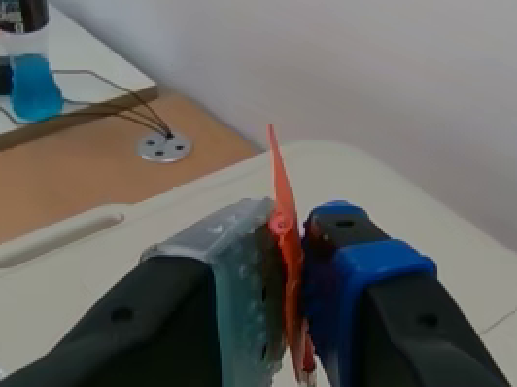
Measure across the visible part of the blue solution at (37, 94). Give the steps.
Physical size ≈ 8.9 cm
Endpoints: (37, 55), (37, 119)
Apparent size = 119 - 55 = 64 px
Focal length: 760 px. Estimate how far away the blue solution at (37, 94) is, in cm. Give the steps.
Distance from the camera = focal length * physical size / apparent size = 760 * 8.9 / 64 = 105.7 cm
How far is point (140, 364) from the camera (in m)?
0.084
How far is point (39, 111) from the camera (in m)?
1.066
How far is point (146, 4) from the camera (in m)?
1.151
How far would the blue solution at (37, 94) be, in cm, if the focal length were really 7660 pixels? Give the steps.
Distance from the camera = focal length * physical size / apparent size = 7660 * 8.9 / 64 = 1065.2 cm
